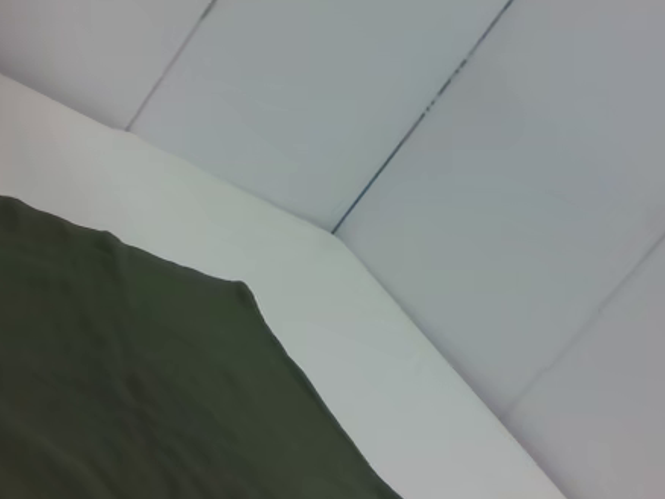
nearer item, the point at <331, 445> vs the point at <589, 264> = The point at <331, 445>.
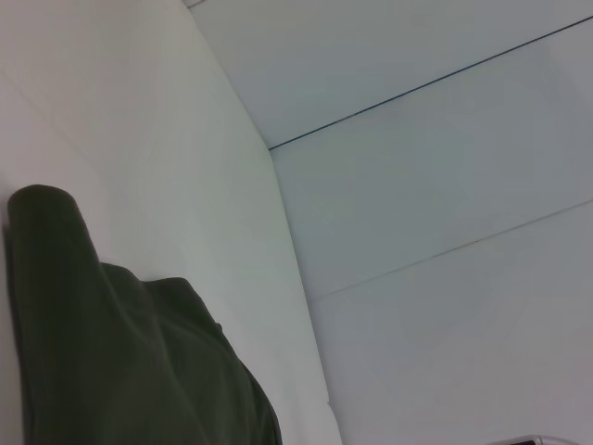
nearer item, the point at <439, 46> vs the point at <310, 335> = The point at <310, 335>.
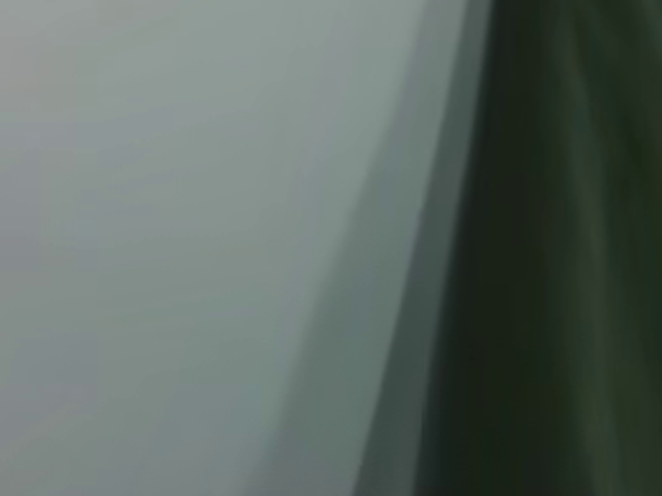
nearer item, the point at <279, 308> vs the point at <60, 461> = The point at <60, 461>.
